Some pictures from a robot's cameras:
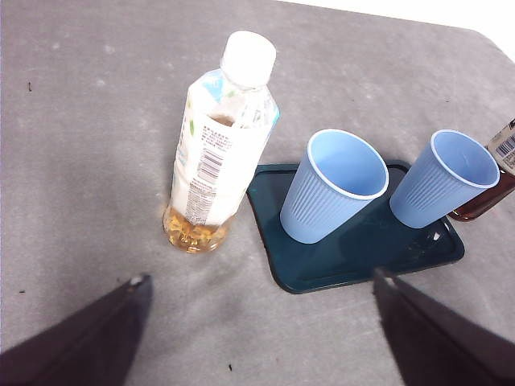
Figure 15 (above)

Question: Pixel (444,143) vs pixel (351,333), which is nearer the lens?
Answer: Pixel (351,333).

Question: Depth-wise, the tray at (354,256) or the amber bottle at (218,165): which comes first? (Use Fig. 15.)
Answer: The amber bottle.

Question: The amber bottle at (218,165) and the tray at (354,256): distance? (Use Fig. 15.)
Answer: Approximately 22.1 cm.

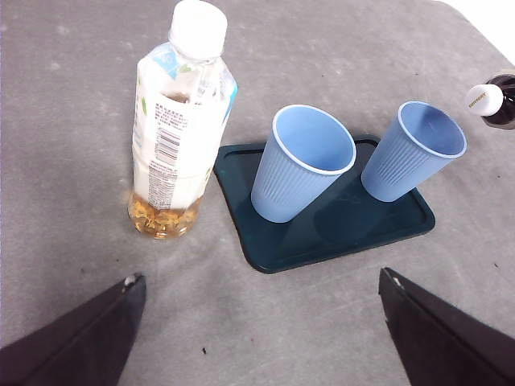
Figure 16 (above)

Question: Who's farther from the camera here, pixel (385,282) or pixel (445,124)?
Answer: Pixel (445,124).

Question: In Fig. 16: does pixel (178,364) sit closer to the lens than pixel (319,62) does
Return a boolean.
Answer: True

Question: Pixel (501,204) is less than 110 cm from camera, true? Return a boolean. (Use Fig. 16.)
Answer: True

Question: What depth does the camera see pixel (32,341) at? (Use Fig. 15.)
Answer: Approximately 8.1 cm.

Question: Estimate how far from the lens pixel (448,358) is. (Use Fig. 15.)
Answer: Approximately 8.0 cm.

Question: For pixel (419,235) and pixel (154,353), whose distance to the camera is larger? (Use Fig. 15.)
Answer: Pixel (419,235).

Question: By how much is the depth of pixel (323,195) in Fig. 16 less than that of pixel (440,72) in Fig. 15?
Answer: 30.9 cm.

